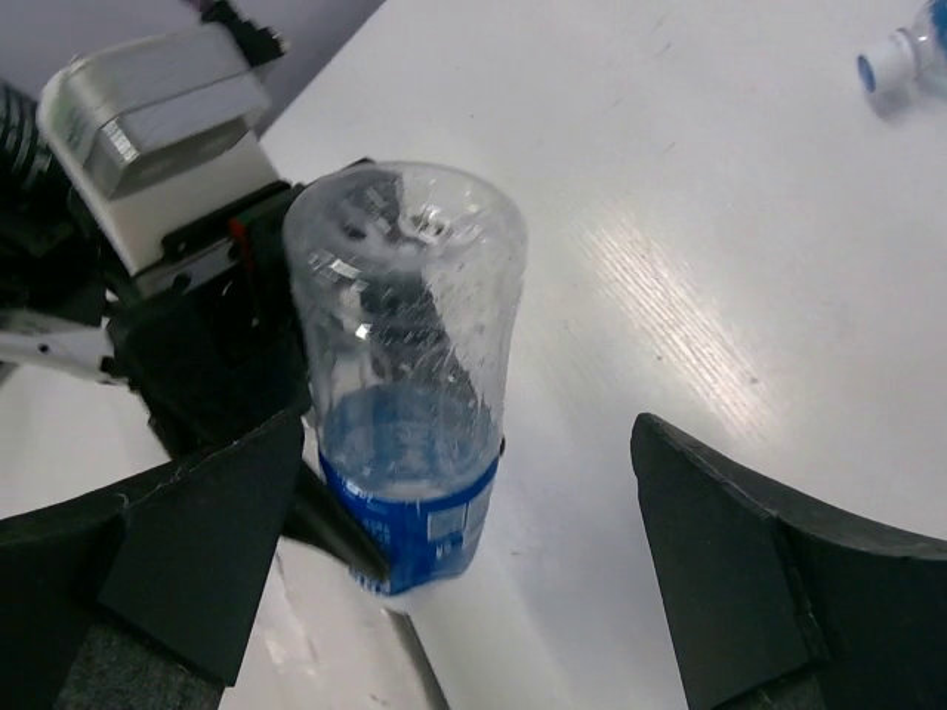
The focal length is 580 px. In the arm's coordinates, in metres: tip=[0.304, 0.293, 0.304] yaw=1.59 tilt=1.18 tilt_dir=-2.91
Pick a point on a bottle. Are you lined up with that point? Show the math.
Bottle: pixel (400, 469)
Where the gripper would land if lowered vertically: (672, 476)
Offset right in the picture: about -0.039 m
Offset up in the picture: about -0.009 m
Picture right, in the arm's axes = (cos(yaw), sin(yaw)) = (cos(1.59), sin(1.59)) = (-0.019, 1.000)
Picture up, in the arm's axes = (-sin(yaw), cos(yaw)) = (-1.000, -0.019)
Move = offset right * picture right + offset up * picture up = -0.039 * (-0.019, 1.000) + (-0.009) * (-1.000, -0.019) = (0.010, -0.039) m
Goal = tip + move = (0.304, 0.293) + (0.010, -0.039) = (0.314, 0.254) m
Distance to move = sqrt(0.010^2 + (-0.039)^2) = 0.040 m
Lined up (within 0.02 m)? 0.040 >= 0.02, so no
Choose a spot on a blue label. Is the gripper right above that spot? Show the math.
Blue label: pixel (429, 539)
Where the gripper would land if lowered vertically: (672, 476)
Offset right in the picture: about -0.042 m
Offset up in the picture: about -0.031 m
Picture right, in the arm's axes = (cos(yaw), sin(yaw)) = (cos(1.59), sin(1.59)) = (-0.019, 1.000)
Picture up, in the arm's axes = (-sin(yaw), cos(yaw)) = (-1.000, -0.019)
Move = offset right * picture right + offset up * picture up = -0.042 * (-0.019, 1.000) + (-0.031) * (-1.000, -0.019) = (0.032, -0.041) m
Goal = tip + move = (0.304, 0.293) + (0.032, -0.041) = (0.336, 0.252) m
Distance to move = sqrt(0.032^2 + (-0.041)^2) = 0.052 m
Lined up (within 0.02 m)? 0.052 >= 0.02, so no
